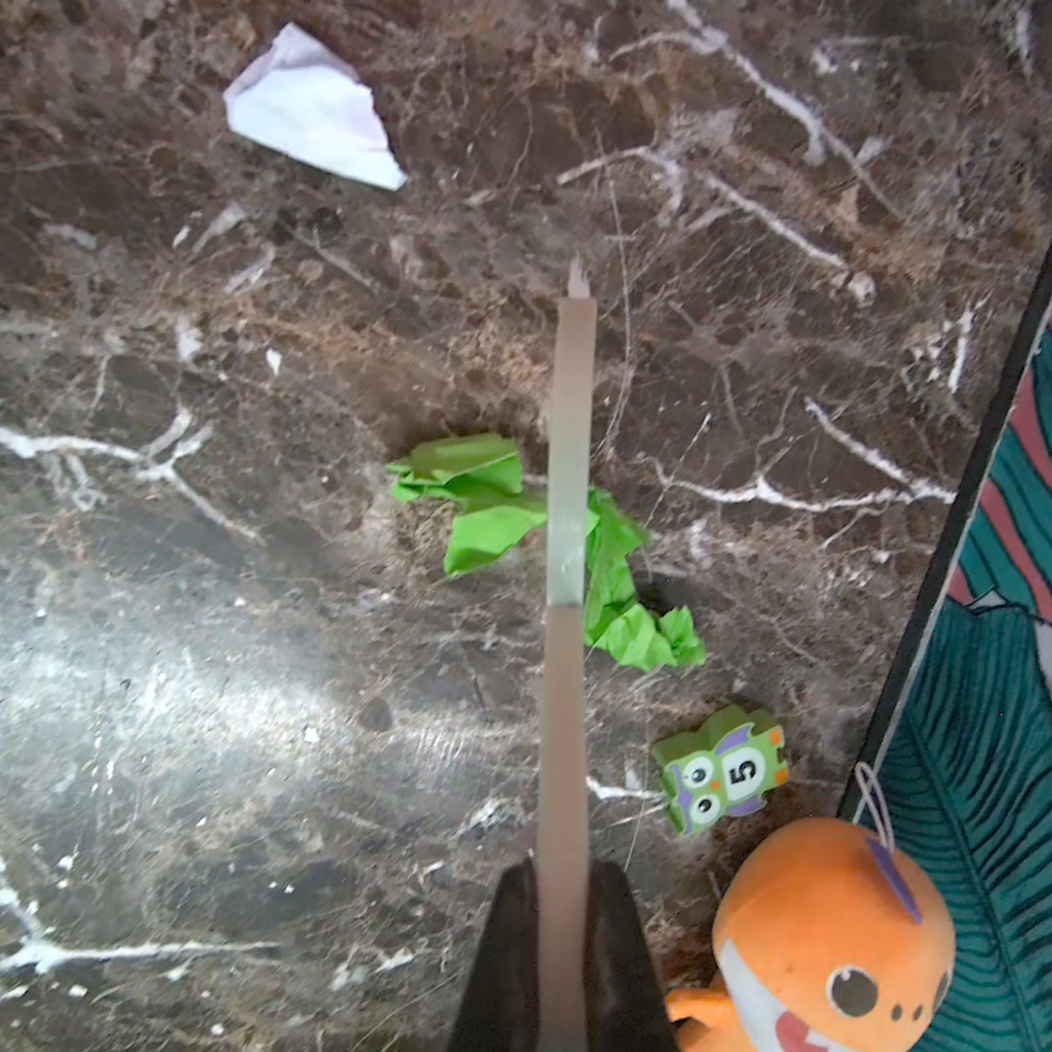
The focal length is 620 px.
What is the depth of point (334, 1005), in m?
0.331
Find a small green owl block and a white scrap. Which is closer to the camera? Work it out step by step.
Small green owl block: at (724, 764), depth ≈ 33.5 cm
White scrap: at (298, 100), depth ≈ 22.3 cm
Comparison: 22.3 < 33.5
Closer to the camera: white scrap
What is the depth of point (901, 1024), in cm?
29.6
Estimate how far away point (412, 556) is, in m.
0.283
